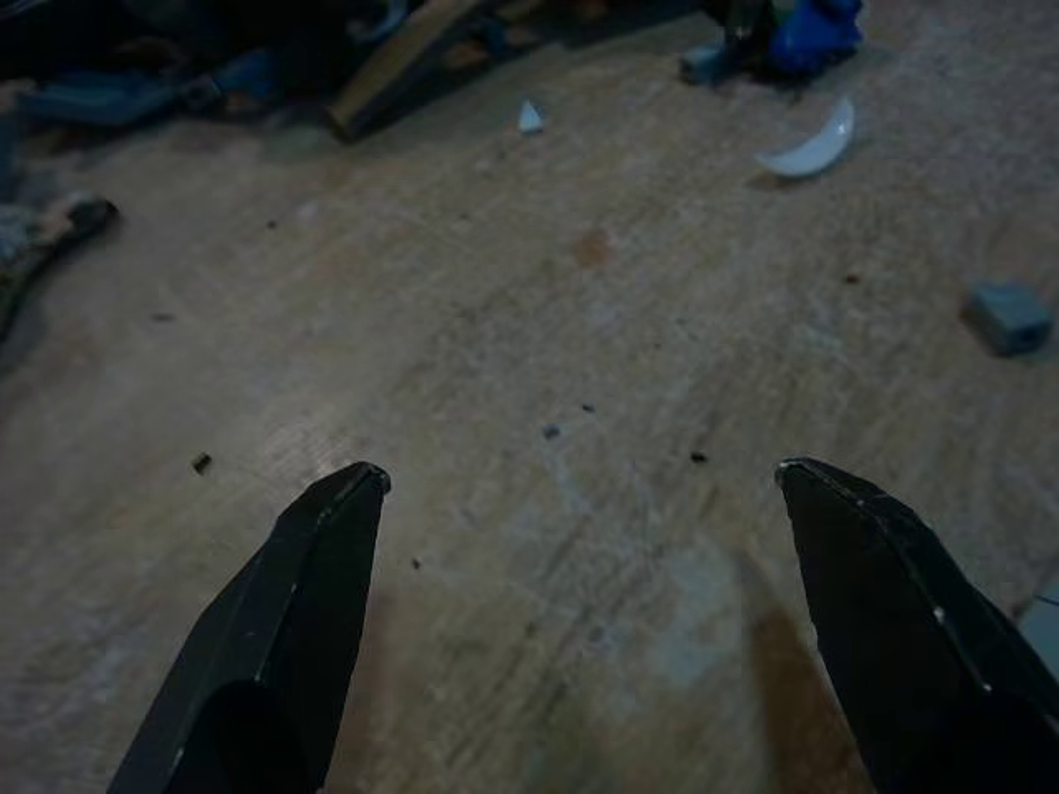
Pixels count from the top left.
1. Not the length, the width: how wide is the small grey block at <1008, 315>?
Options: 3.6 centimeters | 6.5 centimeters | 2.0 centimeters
2.0 centimeters
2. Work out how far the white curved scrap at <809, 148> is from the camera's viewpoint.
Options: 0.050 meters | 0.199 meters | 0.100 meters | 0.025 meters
0.199 meters
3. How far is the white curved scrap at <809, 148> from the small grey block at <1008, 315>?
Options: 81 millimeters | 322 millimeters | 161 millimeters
81 millimeters
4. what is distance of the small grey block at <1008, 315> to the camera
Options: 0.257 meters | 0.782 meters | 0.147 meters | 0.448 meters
0.147 meters
